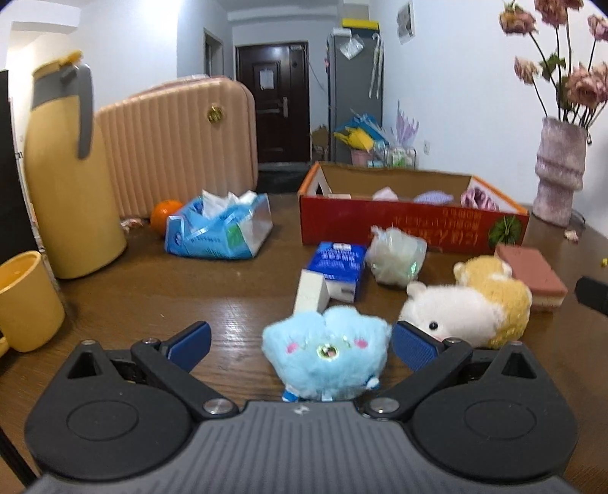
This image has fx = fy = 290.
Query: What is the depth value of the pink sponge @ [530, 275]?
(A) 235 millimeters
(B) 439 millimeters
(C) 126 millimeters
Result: (A) 235 millimeters
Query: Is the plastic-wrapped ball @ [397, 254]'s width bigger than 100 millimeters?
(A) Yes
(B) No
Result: (B) No
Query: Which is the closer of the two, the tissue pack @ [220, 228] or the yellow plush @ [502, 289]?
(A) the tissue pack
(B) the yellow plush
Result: (B) the yellow plush
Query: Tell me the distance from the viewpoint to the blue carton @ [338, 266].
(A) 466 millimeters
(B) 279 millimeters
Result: (B) 279 millimeters
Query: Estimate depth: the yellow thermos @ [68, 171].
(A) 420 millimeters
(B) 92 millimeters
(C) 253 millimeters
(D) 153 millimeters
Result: (C) 253 millimeters
